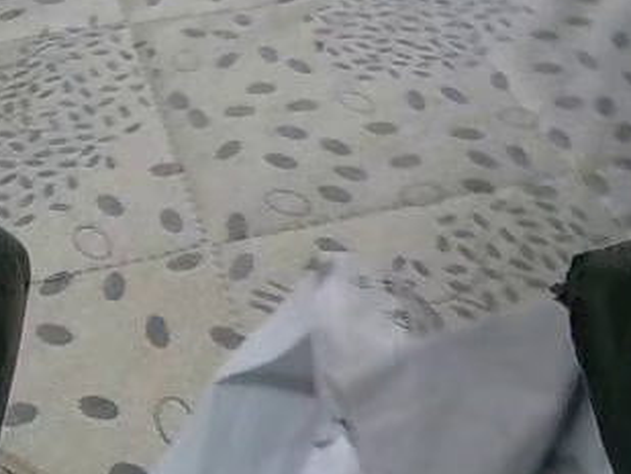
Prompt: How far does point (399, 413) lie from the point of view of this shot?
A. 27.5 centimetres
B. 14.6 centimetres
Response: B

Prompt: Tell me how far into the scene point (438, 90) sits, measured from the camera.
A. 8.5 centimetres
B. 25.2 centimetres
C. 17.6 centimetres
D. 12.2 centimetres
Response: B

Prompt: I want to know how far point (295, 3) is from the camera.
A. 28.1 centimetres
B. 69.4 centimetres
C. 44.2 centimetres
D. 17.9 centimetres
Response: A

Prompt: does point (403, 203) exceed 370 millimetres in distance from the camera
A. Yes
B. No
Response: B

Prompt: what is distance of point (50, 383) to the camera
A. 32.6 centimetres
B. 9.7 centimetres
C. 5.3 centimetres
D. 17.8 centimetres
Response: D

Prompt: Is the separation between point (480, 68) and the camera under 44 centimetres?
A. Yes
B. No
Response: A

